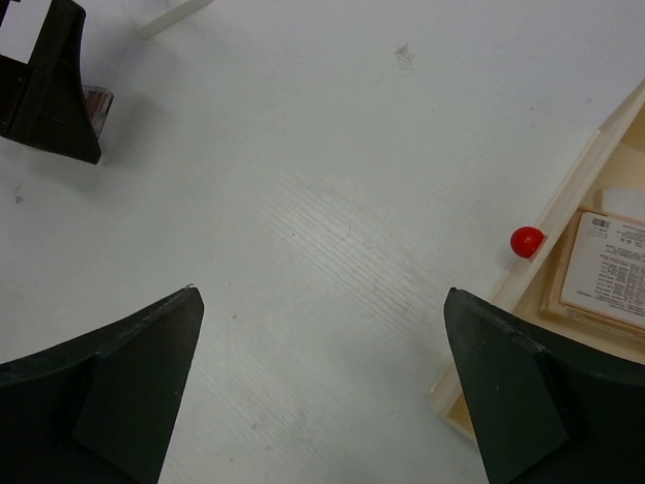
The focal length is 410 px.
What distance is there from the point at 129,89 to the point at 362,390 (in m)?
0.32

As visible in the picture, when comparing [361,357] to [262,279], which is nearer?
[361,357]

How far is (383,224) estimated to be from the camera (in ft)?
0.97

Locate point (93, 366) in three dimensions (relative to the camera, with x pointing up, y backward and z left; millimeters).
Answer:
(-25, -82, 46)

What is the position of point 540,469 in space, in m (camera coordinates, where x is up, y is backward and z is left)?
(-0.047, -0.083, -0.045)

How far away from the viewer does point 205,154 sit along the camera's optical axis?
335mm

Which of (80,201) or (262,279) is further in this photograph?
(80,201)

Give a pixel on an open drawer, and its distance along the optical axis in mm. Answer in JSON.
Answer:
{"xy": [573, 201], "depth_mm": 207}

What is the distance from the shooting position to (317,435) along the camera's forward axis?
27.1 centimetres

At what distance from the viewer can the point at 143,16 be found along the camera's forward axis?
1.228 feet

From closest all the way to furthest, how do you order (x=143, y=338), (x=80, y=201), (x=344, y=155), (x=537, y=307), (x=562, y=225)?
(x=143, y=338), (x=562, y=225), (x=537, y=307), (x=344, y=155), (x=80, y=201)

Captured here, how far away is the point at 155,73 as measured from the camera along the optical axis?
0.36 metres

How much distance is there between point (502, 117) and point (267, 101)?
184mm

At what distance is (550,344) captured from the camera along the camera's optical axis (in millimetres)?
89

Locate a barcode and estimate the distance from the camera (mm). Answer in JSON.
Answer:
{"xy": [600, 223], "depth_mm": 241}

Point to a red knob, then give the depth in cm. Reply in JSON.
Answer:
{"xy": [528, 241], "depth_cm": 23.7}

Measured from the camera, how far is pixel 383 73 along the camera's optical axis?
1.068ft

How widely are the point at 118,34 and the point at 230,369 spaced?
1.079ft

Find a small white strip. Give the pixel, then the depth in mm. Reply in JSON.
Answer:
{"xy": [174, 14], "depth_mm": 368}

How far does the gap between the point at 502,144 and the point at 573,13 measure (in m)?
0.12

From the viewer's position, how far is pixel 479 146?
0.30 meters
